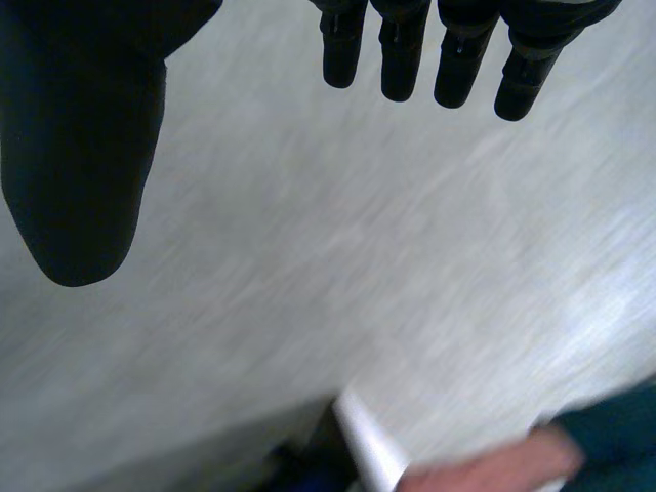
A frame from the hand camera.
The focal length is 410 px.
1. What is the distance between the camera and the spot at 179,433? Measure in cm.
101.1 cm from the camera.
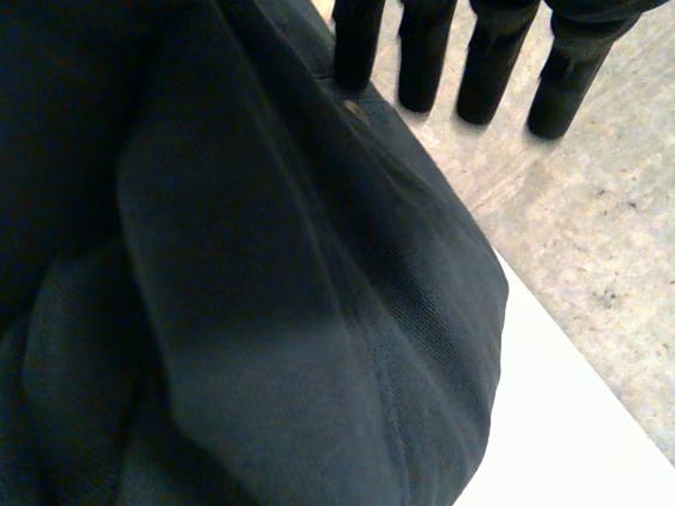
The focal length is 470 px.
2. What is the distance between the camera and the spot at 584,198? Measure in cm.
61.5 cm from the camera.
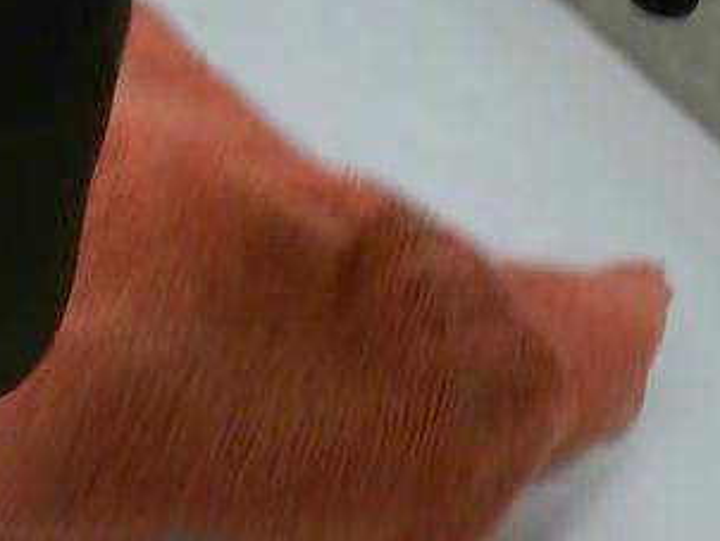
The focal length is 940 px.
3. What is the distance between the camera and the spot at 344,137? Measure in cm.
41.5 cm from the camera.
